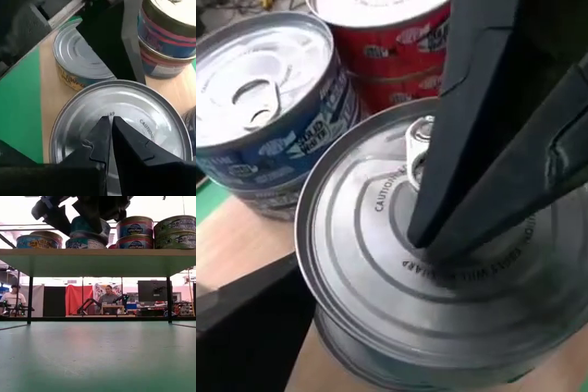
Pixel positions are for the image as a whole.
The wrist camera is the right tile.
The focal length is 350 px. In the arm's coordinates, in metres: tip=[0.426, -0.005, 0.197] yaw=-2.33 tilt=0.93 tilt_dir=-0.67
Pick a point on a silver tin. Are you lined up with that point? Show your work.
Silver tin: at (464, 256)
Going straight down, the gripper lands at: (455, 260)
Offset right in the picture ≈ 0.002 m
Offset up in the picture ≈ -0.012 m
Picture right, in the arm's axes = (cos(yaw), sin(yaw)) = (cos(-2.33), sin(-2.33)) = (-0.688, -0.725)
Picture up, in the arm's axes = (-sin(yaw), cos(yaw)) = (0.725, -0.688)
Move = offset right · picture right + offset up · picture up = 0.002 · (-0.688, -0.725) + (-0.012) · (0.725, -0.688) = (-0.010, 0.007) m
Target = tip + move = (0.426, -0.005) + (-0.010, 0.007) = (0.416, 0.002) m
Length of the move = √((-0.010)² + 0.007²) = 0.012 m
Lined up (within 0.02 m)? 0.012 < 0.02, so yes
